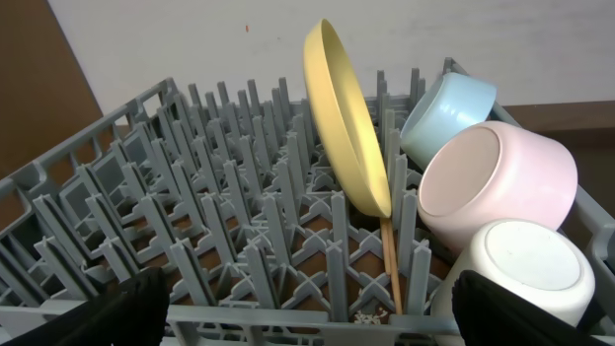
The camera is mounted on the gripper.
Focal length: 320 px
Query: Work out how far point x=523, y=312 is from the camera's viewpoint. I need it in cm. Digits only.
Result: 6.7
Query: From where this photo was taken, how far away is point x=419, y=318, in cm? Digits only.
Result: 14.8
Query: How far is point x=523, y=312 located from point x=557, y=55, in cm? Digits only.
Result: 60.5
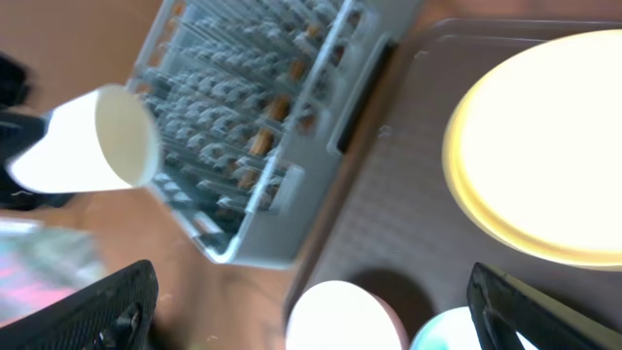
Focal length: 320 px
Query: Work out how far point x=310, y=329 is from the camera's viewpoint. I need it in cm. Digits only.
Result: 33.8
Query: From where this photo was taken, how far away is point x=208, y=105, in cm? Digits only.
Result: 58.6
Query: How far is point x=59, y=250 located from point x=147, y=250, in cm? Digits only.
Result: 43.9
